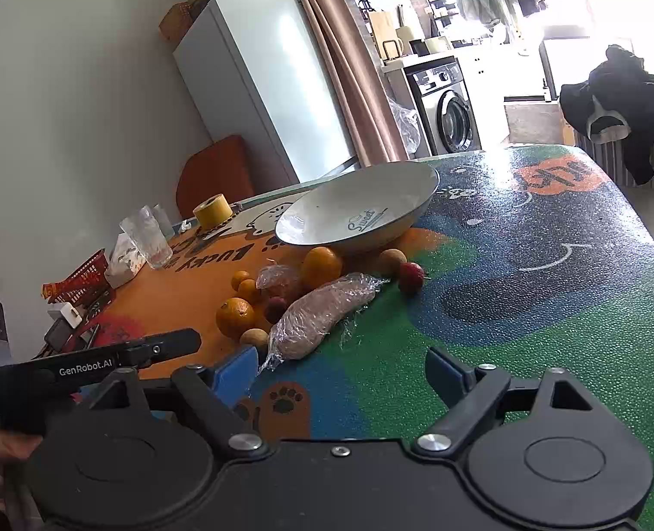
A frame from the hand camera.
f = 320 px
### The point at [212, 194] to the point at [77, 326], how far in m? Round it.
0.9 metres

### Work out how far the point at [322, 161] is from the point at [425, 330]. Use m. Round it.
1.1 metres

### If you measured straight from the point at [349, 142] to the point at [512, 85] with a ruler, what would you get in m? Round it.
1.9 metres

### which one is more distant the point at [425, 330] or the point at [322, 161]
the point at [322, 161]

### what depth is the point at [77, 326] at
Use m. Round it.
0.5 metres

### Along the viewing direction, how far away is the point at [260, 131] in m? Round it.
1.1 metres

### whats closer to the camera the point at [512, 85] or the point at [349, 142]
the point at [349, 142]

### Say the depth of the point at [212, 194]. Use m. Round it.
1.3 metres

